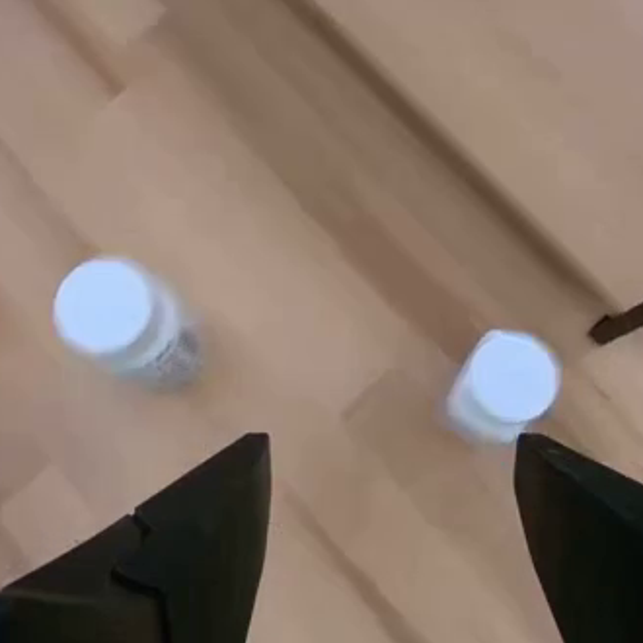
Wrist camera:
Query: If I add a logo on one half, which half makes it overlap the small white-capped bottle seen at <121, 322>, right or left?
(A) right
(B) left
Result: (B) left
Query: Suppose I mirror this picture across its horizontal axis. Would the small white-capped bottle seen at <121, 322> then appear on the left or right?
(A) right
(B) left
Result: (B) left
